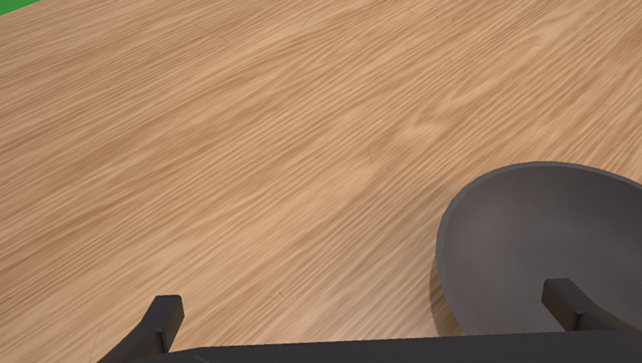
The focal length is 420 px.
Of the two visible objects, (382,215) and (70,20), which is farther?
(70,20)

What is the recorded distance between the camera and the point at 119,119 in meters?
0.280

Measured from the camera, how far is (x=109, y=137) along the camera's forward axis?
0.885 feet

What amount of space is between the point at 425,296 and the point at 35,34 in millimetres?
385

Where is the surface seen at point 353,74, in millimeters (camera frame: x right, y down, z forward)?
(22, -75, 295)

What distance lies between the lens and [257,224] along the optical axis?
21.8 cm

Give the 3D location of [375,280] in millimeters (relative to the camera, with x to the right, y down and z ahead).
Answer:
(25, 45, 192)

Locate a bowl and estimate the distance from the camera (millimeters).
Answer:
(539, 243), 195 millimeters

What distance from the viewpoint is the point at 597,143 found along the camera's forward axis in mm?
238

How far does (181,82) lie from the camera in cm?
30.3

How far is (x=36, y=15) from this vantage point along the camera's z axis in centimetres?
38.7

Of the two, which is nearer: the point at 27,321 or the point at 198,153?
the point at 27,321

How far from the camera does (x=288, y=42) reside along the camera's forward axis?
327mm

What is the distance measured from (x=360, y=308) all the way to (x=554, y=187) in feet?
0.356

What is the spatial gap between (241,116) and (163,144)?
0.167 ft

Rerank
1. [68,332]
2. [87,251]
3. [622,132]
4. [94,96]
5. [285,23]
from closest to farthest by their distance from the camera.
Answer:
[68,332] → [87,251] → [622,132] → [94,96] → [285,23]

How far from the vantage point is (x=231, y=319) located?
0.185m
